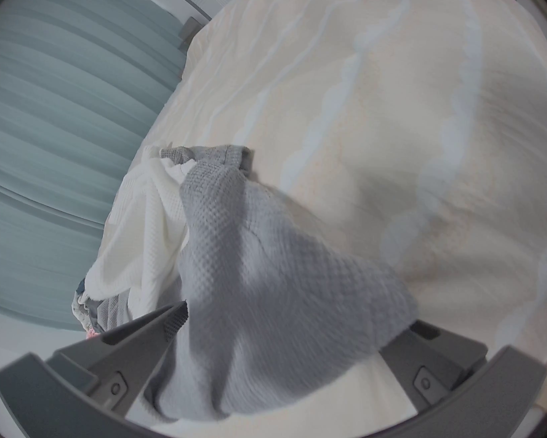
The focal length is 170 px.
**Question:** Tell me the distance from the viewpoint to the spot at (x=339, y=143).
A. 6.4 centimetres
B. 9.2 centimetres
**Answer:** B

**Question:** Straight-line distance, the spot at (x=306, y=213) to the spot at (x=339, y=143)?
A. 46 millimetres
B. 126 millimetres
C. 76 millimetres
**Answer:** A

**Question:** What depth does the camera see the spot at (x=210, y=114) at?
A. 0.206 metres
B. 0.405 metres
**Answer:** A

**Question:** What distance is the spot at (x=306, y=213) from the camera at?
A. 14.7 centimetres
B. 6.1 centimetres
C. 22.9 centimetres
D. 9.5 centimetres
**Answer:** D

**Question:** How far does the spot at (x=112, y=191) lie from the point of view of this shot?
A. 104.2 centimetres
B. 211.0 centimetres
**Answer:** A

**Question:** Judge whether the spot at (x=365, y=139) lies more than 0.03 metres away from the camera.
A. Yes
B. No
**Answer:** A

